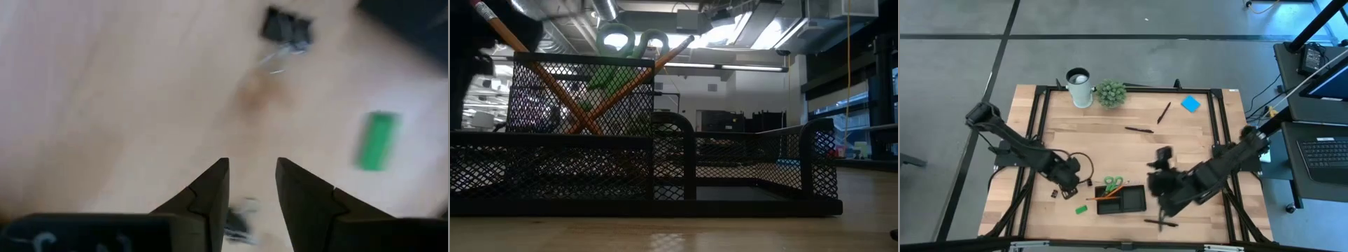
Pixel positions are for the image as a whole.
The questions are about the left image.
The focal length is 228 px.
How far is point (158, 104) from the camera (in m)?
0.16
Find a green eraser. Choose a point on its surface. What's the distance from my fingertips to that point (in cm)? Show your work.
Where the fingertips would meet: at (247, 167), depth: about 11.0 cm
Green eraser: at (379, 140), depth: about 19.3 cm
Ahead = object depth - fingertip depth = 19.3 - 11.0 = 8.3 cm
Right of the fingertips: about 12.2 cm
Down from the fingertips: about -0.9 cm
Distance = sqrt(ahead^2 + right^2 + down^2) = sqrt(8.3^2 + 12.2^2 + (-0.9)^2) = 14.8 cm
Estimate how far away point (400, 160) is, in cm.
20.2
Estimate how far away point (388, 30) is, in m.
0.17
